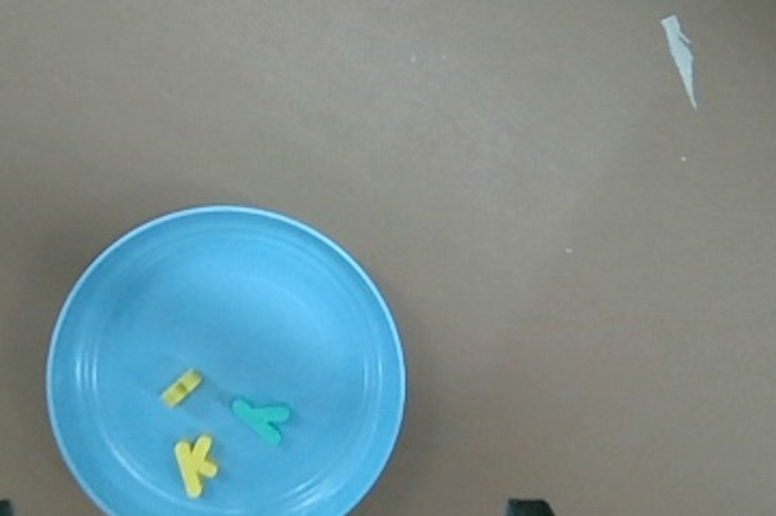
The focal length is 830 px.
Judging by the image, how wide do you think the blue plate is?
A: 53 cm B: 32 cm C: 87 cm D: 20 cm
D

